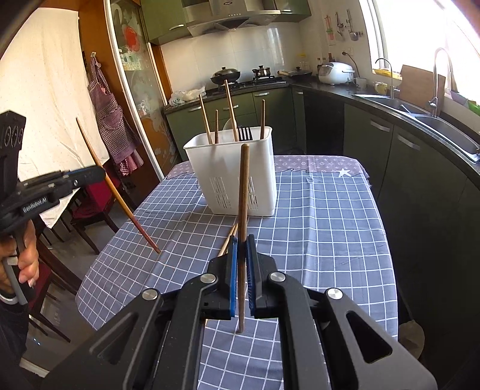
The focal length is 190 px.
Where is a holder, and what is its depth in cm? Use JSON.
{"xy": [210, 162], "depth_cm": 29.3}
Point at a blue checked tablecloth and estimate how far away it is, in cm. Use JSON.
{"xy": [314, 224], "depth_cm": 30.6}
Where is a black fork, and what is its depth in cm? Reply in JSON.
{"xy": [244, 134], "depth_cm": 30.4}
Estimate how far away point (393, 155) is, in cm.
57.0
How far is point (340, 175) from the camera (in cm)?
39.7
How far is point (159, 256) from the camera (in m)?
0.320
